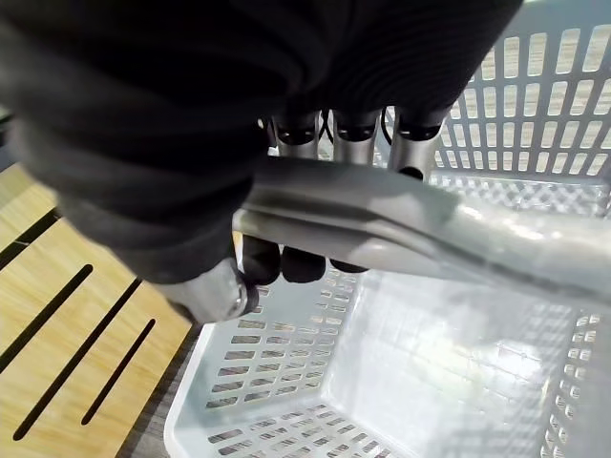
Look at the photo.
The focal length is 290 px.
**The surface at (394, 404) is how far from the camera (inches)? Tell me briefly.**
Along the camera's viewing axis, the surface at (394, 404) is 12.0in out.

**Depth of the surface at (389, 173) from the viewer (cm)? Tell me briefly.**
The surface at (389, 173) sits 8.4cm from the camera.

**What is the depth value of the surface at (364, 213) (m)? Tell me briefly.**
Seen from the camera, the surface at (364, 213) lies at a depth of 0.087m.

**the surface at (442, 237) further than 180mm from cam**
No.

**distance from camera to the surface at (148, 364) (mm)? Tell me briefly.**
The z-distance from the camera to the surface at (148, 364) is 686mm.

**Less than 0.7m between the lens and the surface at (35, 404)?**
Yes.

